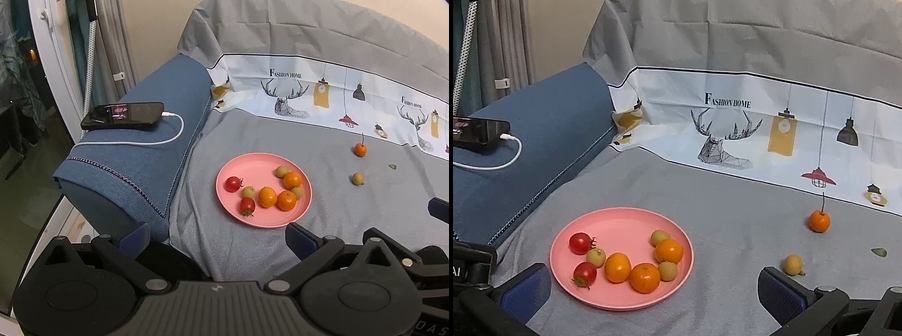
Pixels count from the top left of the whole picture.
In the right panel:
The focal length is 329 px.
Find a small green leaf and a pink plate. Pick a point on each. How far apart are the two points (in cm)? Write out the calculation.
Small green leaf: pixel (879, 251), depth ≈ 46.3 cm
Pink plate: pixel (613, 222), depth ≈ 51.6 cm
Difference across the image ≈ 45.3 cm
Depth difference = 51.6 − 46.3 = 5.3 cm
Total distance = √(difference across the image² + depth difference²) = √(45.3² + 5.3²) = 45.6 cm
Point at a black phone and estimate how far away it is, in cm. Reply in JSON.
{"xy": [463, 130], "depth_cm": 43.6}
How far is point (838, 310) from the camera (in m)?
0.07
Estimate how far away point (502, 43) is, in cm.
87.6
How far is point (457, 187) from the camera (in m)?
0.37
